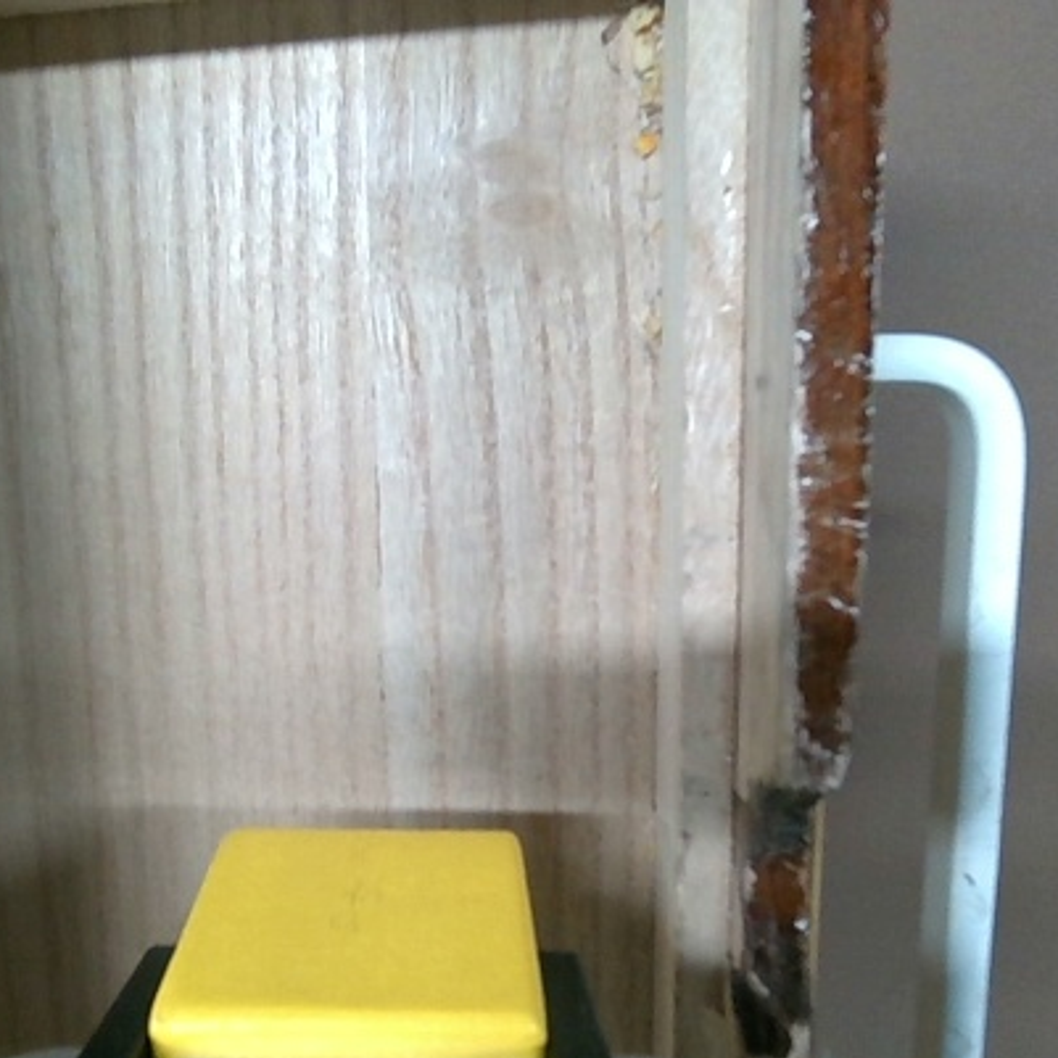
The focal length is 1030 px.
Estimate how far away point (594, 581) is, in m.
0.201
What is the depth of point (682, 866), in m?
0.168
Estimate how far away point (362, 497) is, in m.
0.205
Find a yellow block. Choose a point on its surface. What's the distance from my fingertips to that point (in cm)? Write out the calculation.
Where the fingertips would meet: at (369, 1009), depth ≈ 16.4 cm
Yellow block: at (352, 1017), depth ≈ 13.1 cm
Ahead = object depth - fingertip depth = 13.1 - 16.4 = -3.3 cm
Right of the fingertips ≈ 0.0 cm
Down from the fingertips ≈ -1.1 cm
Distance = √(ahead² + right² + down²) = √((-3.3)² + 0.0² + (-1.1)²) = 3.5 cm
